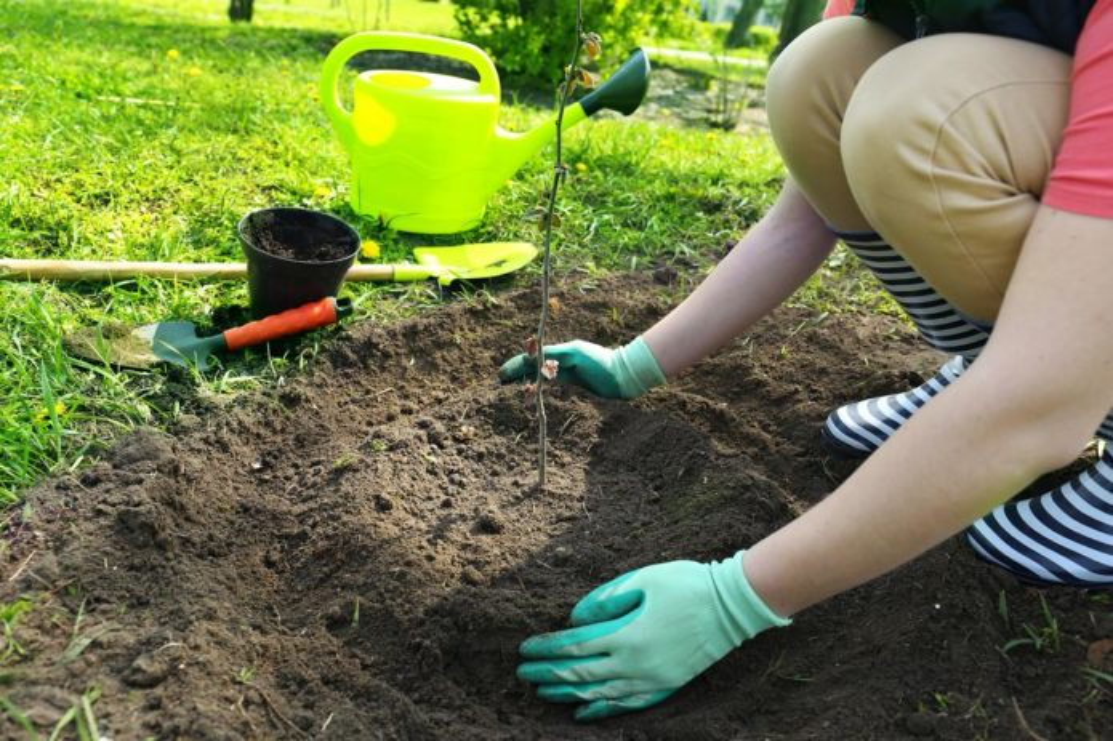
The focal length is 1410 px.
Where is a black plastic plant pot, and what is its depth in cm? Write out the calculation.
Position in the image: (295, 256)
Edge pixels: (247, 274), (357, 234)
Size in pixels = sqrt((357 - 247)^2 + (274 - 234)^2) = 117 px
Physical size ≈ 13.2 cm
Depth = focal length * physical size / size in pixels = 1410 * 13.2 / 117 = 159.1 cm
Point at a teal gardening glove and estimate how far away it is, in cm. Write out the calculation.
Position in the image: (646, 637)
Edge pixels: (524, 679), (755, 592)
Size in pixels = sqrt((755 - 524)^2 + (679 - 592)^2) = 247 px
Physical size ≈ 20.1 cm
Depth = focal length * physical size / size in pixels = 1410 * 20.1 / 247 = 114.7 cm
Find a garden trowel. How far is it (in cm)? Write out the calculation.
Position in the image: (188, 338)
Edge pixels: (69, 351), (351, 309)
Size in pixels = sqrt((351 - 69)^2 + (351 - 309)^2) = 285 px
Physical size ≈ 30.1 cm
Depth = focal length * physical size / size in pixels = 1410 * 30.1 / 285 = 148.9 cm
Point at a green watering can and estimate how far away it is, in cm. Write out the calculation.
Position in the image: (442, 132)
Edge pixels: (340, 141), (644, 96)
Size in pixels = sqrt((644 - 340)^2 + (141 - 96)^2) = 307 px
Physical size ≈ 40.1 cm
Depth = focal length * physical size / size in pixels = 1410 * 40.1 / 307 = 184.2 cm
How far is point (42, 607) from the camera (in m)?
1.166
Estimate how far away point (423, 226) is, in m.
1.873
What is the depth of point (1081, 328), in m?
1.027
